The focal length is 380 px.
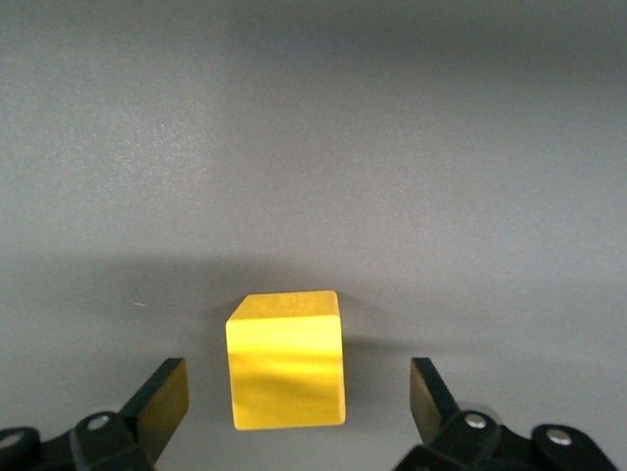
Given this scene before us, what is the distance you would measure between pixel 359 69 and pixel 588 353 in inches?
7.99

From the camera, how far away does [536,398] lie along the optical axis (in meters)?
0.215

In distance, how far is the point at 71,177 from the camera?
204 millimetres

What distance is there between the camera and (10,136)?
0.202 meters

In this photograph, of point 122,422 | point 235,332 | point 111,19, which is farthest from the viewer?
point 111,19

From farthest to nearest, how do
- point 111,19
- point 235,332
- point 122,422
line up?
point 111,19 > point 235,332 > point 122,422

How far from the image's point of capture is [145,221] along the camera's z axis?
20.6cm

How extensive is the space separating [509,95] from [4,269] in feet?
0.950

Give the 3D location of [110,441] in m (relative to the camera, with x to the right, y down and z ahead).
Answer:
(-0.053, 0.054, 0.100)

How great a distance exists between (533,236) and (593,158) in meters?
0.053

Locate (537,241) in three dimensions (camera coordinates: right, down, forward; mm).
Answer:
(124, 3, 208)

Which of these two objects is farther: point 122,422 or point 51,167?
point 51,167

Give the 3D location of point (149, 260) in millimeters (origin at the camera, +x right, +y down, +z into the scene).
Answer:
(-89, 13, 207)

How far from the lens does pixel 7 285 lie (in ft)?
0.683

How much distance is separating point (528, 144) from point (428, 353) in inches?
4.98

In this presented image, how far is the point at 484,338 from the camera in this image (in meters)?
0.212

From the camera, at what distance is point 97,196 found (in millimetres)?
205

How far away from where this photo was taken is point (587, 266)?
0.687ft

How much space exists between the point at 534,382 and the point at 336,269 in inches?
5.15

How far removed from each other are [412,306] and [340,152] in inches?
3.66

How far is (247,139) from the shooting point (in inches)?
8.00

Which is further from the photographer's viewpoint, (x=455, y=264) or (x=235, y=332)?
(x=455, y=264)
